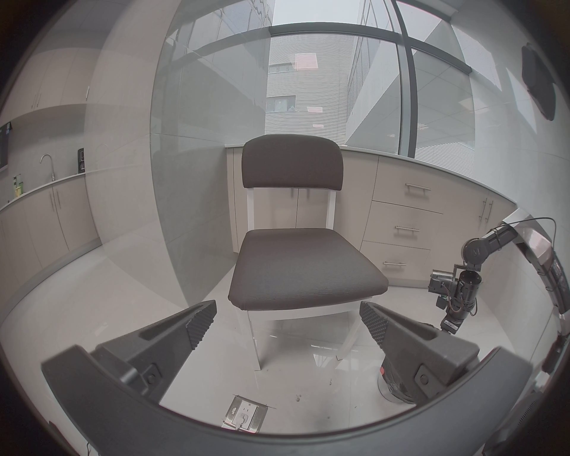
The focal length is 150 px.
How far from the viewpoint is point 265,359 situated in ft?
1.62

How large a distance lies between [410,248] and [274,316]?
2.792ft

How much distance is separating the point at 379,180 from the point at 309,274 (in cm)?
61.7

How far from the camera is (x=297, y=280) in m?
0.32

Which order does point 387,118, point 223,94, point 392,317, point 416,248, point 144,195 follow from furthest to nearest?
point 387,118
point 416,248
point 223,94
point 144,195
point 392,317

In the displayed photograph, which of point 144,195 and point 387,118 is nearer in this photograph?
point 144,195

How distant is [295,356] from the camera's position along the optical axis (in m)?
0.51

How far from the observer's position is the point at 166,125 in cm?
38.7

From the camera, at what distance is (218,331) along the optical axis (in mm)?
583

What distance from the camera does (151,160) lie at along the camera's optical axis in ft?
1.23

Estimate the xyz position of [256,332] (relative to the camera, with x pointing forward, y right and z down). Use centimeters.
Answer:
(60.8, -12.9, 47.5)

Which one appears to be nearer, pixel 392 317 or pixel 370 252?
pixel 392 317

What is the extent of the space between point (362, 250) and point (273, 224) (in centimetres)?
53.4

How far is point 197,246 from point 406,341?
781mm

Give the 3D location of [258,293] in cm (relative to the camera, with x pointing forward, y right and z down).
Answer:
(27.9, -5.0, 12.4)

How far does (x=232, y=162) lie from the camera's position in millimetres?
791

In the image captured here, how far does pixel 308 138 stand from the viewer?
523 mm

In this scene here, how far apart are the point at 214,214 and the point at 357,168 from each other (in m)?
0.76

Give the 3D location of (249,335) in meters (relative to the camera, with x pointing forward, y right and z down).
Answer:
(0.340, -0.091, 0.275)

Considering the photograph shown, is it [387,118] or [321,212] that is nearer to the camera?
[321,212]

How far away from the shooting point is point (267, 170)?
0.52 meters

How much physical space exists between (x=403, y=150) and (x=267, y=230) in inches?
48.37

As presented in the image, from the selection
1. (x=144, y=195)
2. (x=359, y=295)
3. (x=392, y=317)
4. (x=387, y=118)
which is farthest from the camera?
(x=387, y=118)
